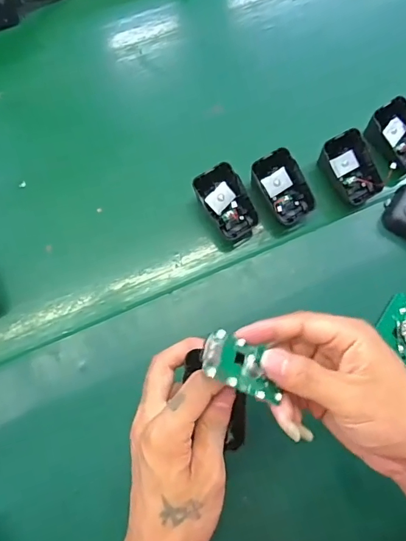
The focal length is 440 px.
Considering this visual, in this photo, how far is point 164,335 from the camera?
40.7cm

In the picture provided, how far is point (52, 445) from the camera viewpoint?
1.273ft

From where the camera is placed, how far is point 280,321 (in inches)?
11.32

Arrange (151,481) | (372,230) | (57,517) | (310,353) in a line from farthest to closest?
1. (372,230)
2. (57,517)
3. (310,353)
4. (151,481)

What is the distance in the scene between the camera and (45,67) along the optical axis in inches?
22.84

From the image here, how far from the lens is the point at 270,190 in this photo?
436 millimetres

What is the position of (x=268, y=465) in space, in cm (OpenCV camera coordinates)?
(5.9, 17.5, 40.0)

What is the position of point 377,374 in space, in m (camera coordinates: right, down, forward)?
(0.108, 0.064, 0.273)

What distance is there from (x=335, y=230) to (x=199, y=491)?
27.6 cm

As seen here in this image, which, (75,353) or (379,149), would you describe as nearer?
(75,353)

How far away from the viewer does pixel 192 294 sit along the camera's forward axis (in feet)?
1.340

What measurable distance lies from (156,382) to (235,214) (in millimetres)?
196

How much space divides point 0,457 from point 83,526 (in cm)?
9.1

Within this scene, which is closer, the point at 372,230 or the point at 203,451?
the point at 203,451

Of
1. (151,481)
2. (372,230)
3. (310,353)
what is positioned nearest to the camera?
(151,481)

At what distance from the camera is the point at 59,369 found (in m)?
0.397

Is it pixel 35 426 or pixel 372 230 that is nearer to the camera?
pixel 35 426

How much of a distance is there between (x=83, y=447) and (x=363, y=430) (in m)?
0.248

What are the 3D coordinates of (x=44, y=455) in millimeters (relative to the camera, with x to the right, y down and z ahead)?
(-138, 161, 385)

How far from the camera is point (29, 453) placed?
1.260ft

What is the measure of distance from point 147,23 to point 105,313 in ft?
1.144

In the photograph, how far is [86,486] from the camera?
38.5 centimetres
